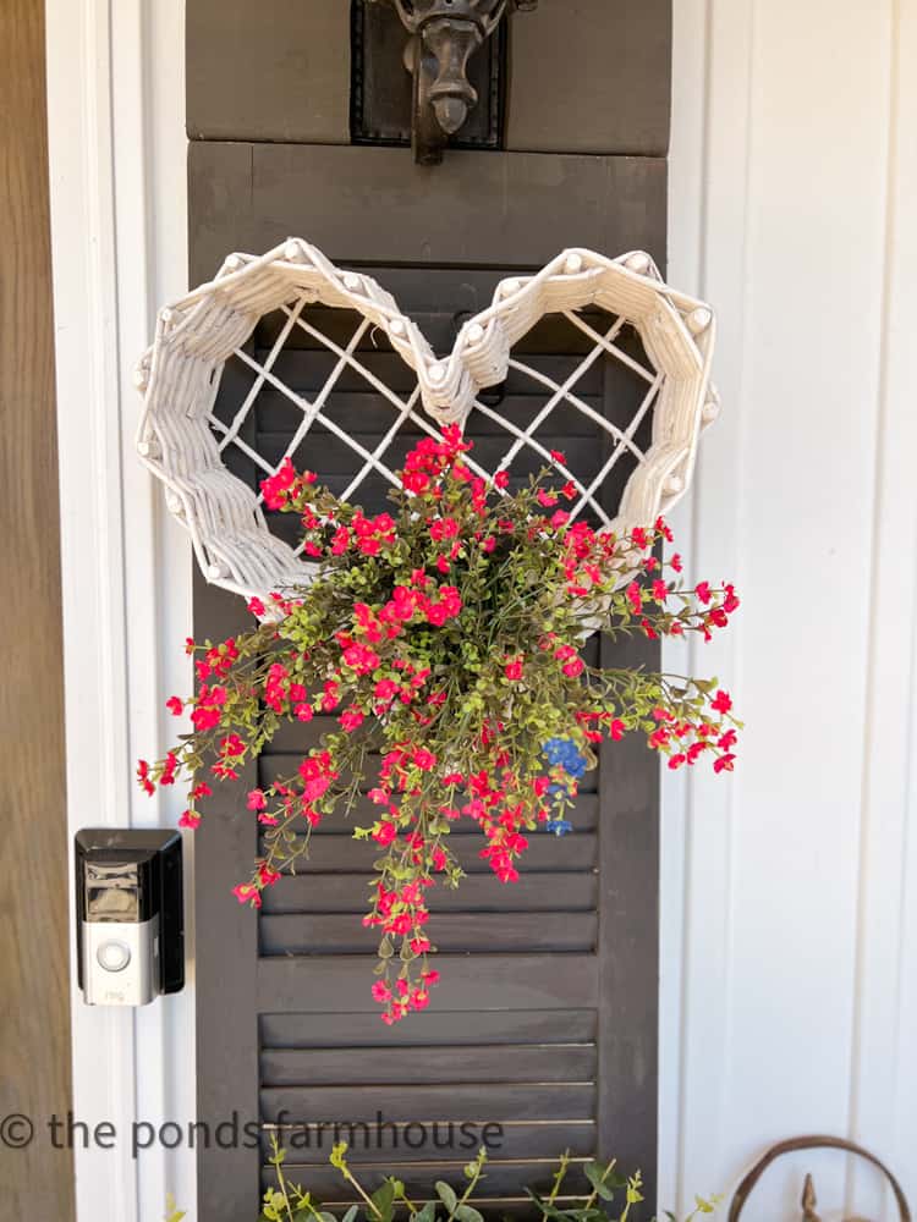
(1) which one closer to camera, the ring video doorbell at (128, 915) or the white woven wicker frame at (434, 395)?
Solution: The white woven wicker frame.
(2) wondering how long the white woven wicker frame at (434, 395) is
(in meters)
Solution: 0.373 meters.
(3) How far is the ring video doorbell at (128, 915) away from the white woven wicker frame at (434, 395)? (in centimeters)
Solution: 45.5 centimeters.
